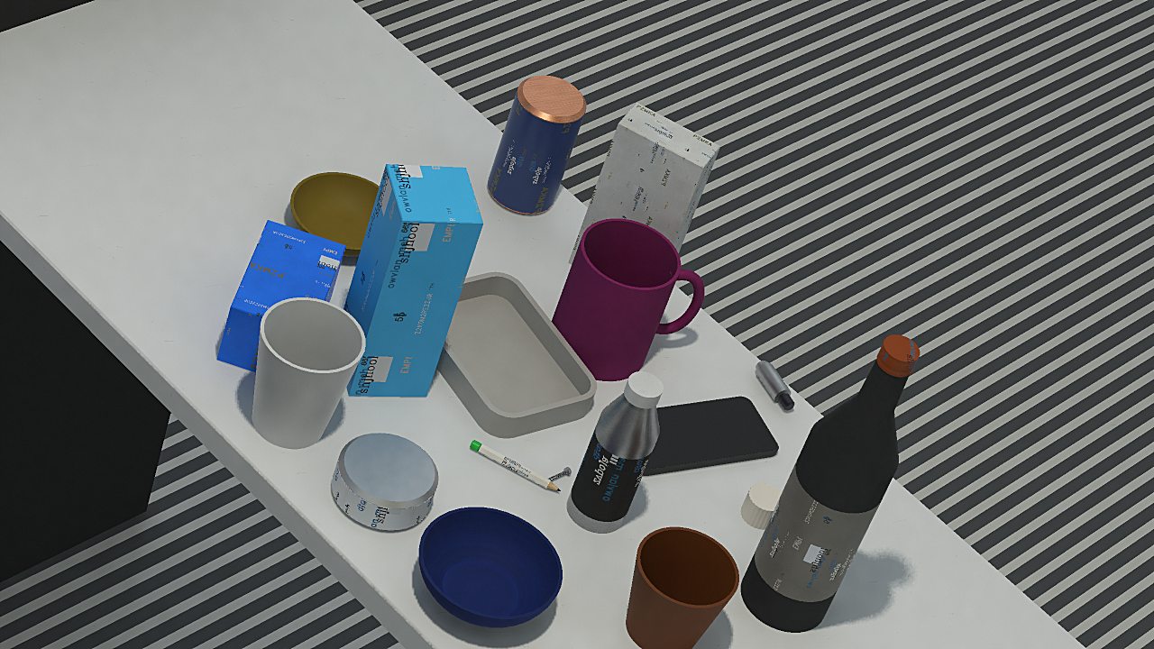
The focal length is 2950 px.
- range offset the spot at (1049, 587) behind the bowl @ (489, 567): 147 cm.
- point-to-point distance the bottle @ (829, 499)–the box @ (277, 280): 52 cm.
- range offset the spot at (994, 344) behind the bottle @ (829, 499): 186 cm.
